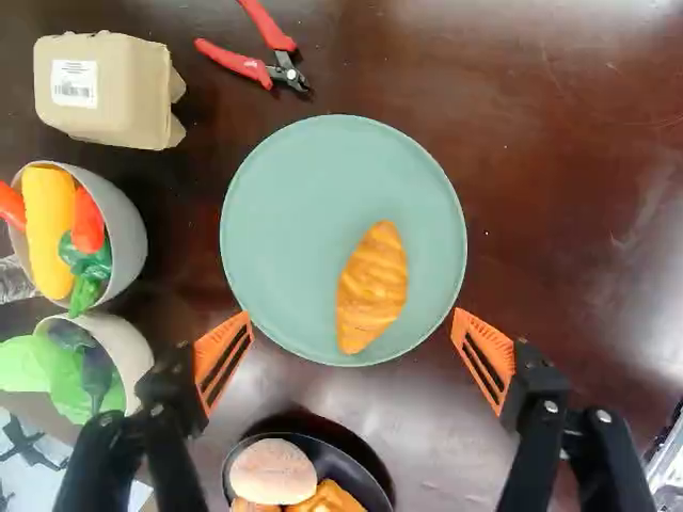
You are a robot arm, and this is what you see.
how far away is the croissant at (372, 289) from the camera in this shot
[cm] 23.1
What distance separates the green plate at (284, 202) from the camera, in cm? 26.6
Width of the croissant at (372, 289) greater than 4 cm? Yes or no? yes
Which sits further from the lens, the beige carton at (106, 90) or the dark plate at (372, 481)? dark plate
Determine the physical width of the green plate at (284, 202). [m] 0.254
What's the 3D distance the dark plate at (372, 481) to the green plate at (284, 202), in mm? 367
